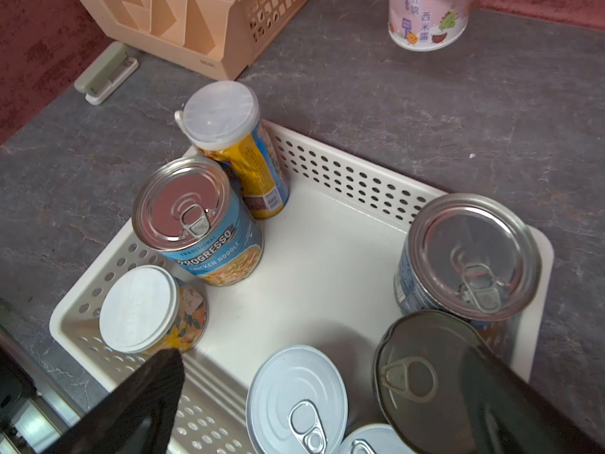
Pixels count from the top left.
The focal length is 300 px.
Prompt: my fingertips and the pink can at pixel (430, 0): how far apart?
[A] 30.0 cm [B] 49.5 cm [C] 81.5 cm
Response: A

Prompt: Fingertips to the silver-topped can at pixel (469, 270): how far?
[A] 27.8 cm [B] 15.3 cm [C] 8.5 cm [D] 50.3 cm
Response: B

Prompt: Looking down the gripper's axis, how far ahead of the tips is the blue-labelled can at pixel (192, 220)?
[A] 15.3 cm [B] 7.7 cm
Response: A

Prompt: lateral offset of the blue-labelled can at pixel (192, 220) from the gripper fingers?
[A] left by 10.5 cm [B] right by 10.5 cm
Response: A

